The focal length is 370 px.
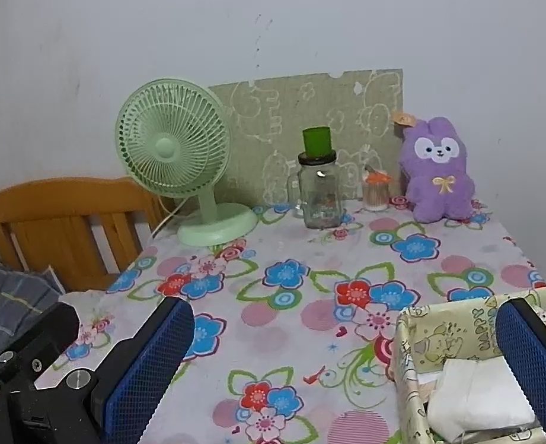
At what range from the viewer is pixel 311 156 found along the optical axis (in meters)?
0.651

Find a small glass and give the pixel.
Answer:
[375, 190]

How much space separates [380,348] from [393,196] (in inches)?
18.21

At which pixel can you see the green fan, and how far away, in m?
(178, 158), 0.594 m

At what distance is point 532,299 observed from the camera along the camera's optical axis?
0.903 feet

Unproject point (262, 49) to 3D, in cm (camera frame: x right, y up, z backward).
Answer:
(-3.2, 35.5, -70.3)

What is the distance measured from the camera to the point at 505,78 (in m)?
0.622

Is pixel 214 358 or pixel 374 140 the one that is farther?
pixel 374 140

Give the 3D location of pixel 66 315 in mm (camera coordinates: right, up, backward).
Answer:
(-93, -41, -139)

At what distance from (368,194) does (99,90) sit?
695 millimetres

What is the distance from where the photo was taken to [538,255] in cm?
77.8

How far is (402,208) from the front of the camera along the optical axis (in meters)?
0.715

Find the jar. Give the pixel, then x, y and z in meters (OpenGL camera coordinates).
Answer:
(321, 190), at (0.088, 0.057, -0.666)

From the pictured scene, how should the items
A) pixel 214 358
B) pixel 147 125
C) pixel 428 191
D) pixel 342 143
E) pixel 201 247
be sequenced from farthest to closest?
pixel 342 143 → pixel 201 247 → pixel 428 191 → pixel 147 125 → pixel 214 358

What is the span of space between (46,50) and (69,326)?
38.38 inches

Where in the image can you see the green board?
(306, 122)

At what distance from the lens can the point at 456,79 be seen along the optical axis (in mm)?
650

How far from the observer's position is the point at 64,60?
783mm

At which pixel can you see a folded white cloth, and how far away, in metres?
(478, 402), 0.217 metres

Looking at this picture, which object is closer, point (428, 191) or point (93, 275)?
point (428, 191)

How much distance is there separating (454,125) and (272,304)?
536 millimetres

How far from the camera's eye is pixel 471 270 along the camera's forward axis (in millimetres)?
479
